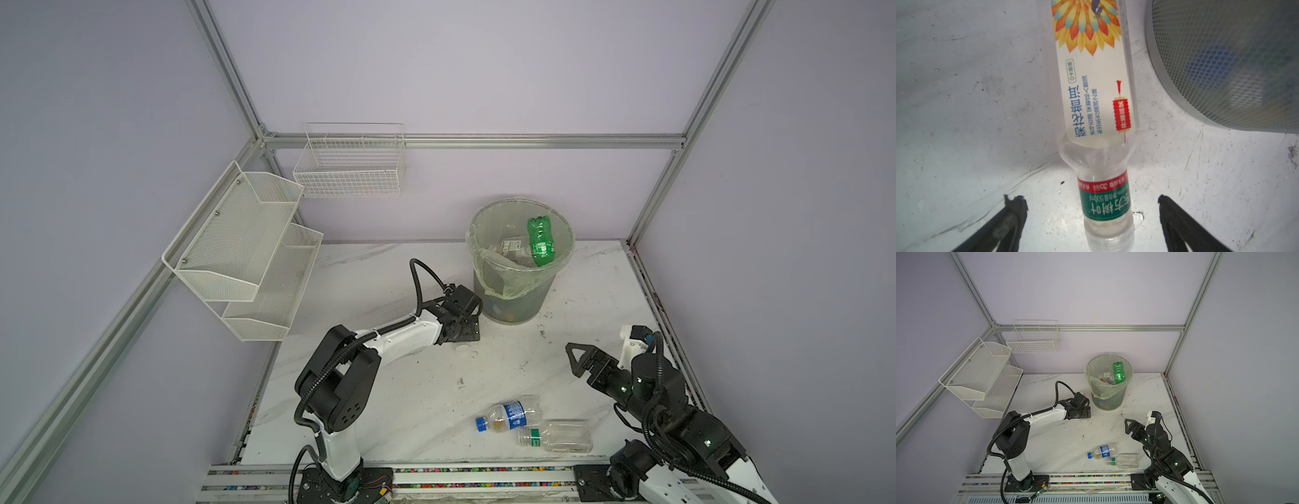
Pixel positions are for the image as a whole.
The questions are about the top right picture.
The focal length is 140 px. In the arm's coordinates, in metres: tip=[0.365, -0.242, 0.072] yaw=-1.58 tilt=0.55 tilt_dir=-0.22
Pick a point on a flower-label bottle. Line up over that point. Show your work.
Flower-label bottle: at (1092, 92)
Going straight down, the gripper lands at: (1093, 201)
Offset right in the image ≈ -0.004 m
Offset up in the image ≈ 0.066 m
Image right, in the arm's axes = (cos(yaw), sin(yaw)) = (cos(-1.58), sin(-1.58)) = (-0.009, -1.000)
Image up, in the arm's axes = (-sin(yaw), cos(yaw)) = (1.000, -0.009)
Move = offset right · image right + offset up · image up = -0.004 · (-0.009, -1.000) + 0.066 · (1.000, -0.009) = (0.066, 0.003) m
New position = tip + move = (0.365, -0.242) + (0.066, 0.003) = (0.431, -0.239) m
Length of the move = √(0.066² + 0.003²) = 0.066 m
Lined up before the move (within 0.02 m)? 0.066 ≥ 0.02, so no
